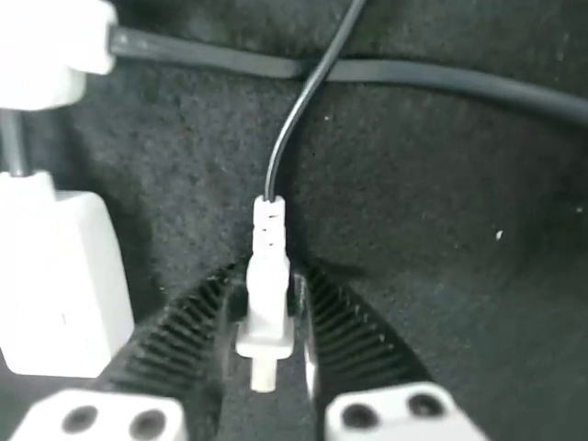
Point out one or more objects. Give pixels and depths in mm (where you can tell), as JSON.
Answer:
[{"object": "thin black cord", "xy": [298, 108]}, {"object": "small white two-prong plug", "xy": [265, 322], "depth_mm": 109}, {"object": "white plastic outlet block", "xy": [55, 277], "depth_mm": 100}]

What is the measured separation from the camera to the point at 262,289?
0.107 m

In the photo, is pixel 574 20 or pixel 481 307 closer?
pixel 574 20

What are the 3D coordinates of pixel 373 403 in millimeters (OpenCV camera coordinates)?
(15, 34, 75)

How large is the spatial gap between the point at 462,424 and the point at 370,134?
0.063m

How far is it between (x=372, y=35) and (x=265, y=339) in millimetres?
78

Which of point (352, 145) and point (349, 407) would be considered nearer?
point (349, 407)

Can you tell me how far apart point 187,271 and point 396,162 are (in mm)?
65

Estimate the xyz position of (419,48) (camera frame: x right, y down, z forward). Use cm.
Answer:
(2.9, -3.6, 9.2)

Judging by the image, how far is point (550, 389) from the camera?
5.31 inches

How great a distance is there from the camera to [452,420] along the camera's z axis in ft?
0.238

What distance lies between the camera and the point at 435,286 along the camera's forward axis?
11.9cm

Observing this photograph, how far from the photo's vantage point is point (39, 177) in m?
0.096

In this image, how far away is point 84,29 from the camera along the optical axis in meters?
0.072

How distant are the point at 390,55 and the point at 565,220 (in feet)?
0.208

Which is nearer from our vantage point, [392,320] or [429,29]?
[429,29]

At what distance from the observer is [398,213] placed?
0.109 metres

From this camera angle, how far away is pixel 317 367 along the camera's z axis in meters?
0.089
